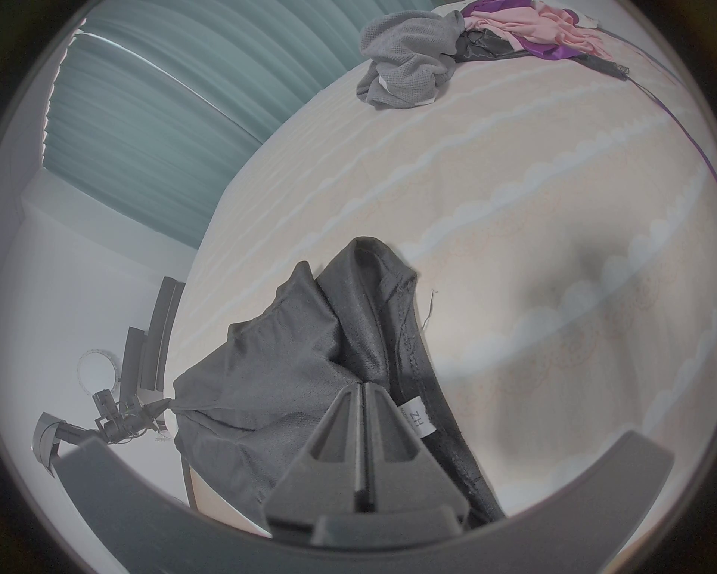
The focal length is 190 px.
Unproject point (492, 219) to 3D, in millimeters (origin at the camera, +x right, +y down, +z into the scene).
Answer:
(80, -40, 98)

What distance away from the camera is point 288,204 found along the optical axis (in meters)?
0.27

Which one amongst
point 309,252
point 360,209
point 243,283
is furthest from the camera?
point 243,283

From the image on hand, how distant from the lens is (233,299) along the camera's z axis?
271mm

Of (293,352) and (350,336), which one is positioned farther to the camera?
(293,352)

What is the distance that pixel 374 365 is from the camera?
0.318 ft

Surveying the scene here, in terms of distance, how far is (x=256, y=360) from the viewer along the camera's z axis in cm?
16.2

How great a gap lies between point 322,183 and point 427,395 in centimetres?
24.7

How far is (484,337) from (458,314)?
1.8cm

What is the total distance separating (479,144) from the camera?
117 millimetres

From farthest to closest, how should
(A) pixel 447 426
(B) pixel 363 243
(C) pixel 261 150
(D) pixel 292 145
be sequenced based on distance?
(C) pixel 261 150, (D) pixel 292 145, (B) pixel 363 243, (A) pixel 447 426

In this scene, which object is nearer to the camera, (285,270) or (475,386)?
(475,386)

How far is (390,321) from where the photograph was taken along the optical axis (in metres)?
0.11

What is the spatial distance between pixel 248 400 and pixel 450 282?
0.628 ft

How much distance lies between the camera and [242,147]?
3.800ft

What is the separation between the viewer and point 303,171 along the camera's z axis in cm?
28.5

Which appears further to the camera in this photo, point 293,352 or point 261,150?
point 261,150

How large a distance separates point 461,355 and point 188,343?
23.40 inches

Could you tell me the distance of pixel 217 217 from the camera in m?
0.77

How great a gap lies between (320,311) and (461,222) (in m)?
0.11

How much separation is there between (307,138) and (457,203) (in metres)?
0.43

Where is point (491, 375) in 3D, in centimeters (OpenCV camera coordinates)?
(6.3, 4.2, 7.6)

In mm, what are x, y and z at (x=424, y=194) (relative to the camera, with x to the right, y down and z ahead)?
(49, -69, 132)
